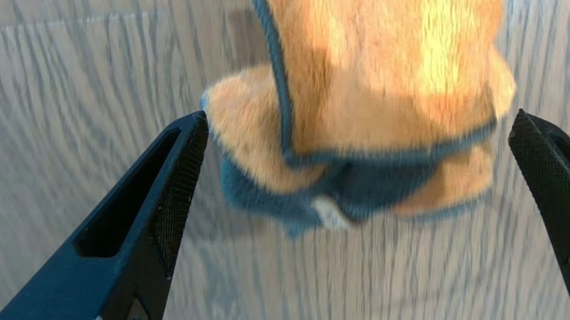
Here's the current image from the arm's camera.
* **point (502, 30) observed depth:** 17.6 cm
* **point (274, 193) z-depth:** 17.5 cm
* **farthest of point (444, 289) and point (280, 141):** Point (444, 289)
